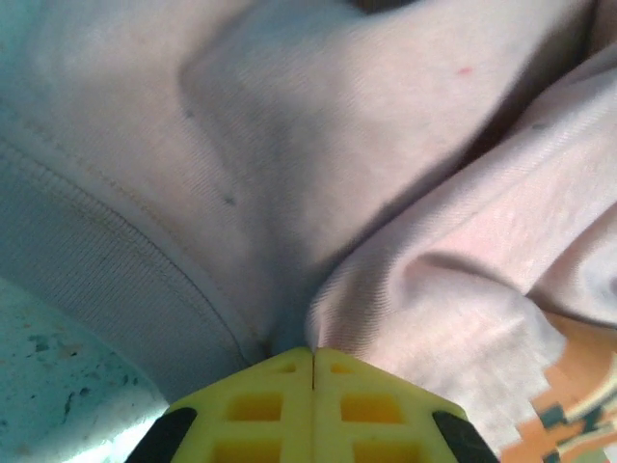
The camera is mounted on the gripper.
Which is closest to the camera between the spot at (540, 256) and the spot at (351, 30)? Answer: The spot at (351, 30)
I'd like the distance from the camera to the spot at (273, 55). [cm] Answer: Approximately 7.5cm
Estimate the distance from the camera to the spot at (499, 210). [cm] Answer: Approximately 9.1cm
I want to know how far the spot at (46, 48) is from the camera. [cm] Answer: Approximately 7.3cm
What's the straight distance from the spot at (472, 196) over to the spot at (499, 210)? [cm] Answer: Approximately 1.3cm
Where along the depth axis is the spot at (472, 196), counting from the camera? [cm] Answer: Approximately 8.4cm
